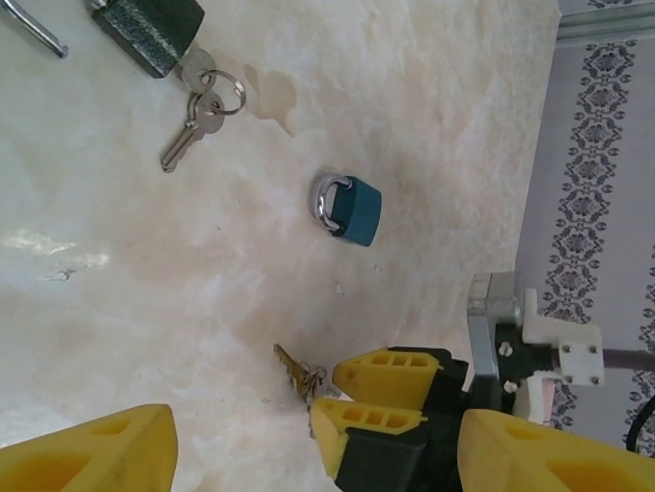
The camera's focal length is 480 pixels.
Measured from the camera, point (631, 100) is 74.9 centimetres away.
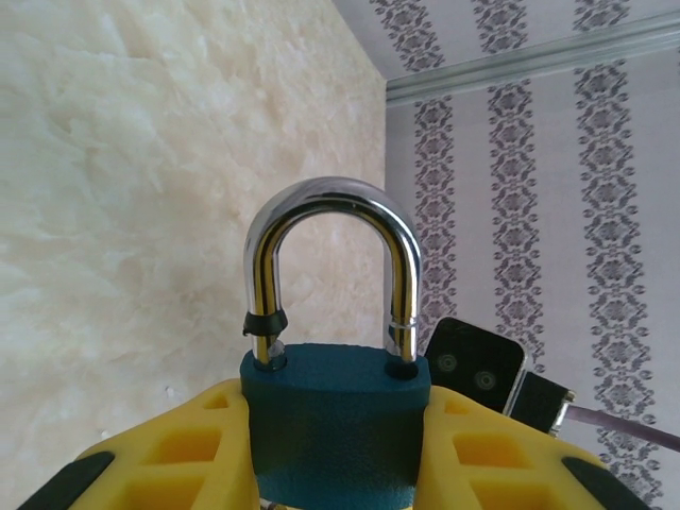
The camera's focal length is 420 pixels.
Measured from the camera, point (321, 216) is 51.2 centimetres away.
